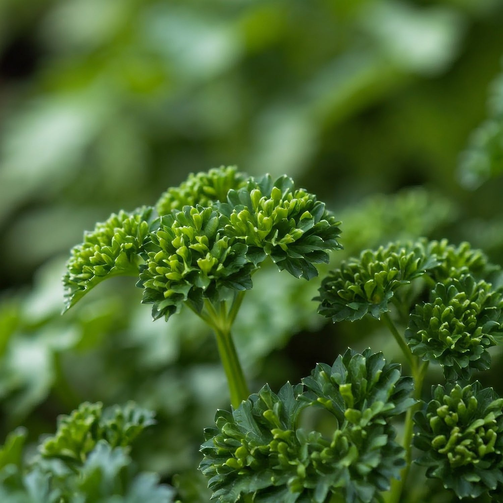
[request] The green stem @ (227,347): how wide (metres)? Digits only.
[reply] 0.003
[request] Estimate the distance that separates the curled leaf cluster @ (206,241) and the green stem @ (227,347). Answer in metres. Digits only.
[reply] 0.024
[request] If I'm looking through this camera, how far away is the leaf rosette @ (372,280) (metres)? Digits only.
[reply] 0.167
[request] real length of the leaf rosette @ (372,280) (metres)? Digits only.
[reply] 0.022
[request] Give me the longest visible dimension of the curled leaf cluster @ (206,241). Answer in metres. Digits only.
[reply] 0.048
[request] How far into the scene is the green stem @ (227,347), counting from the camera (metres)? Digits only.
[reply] 0.177
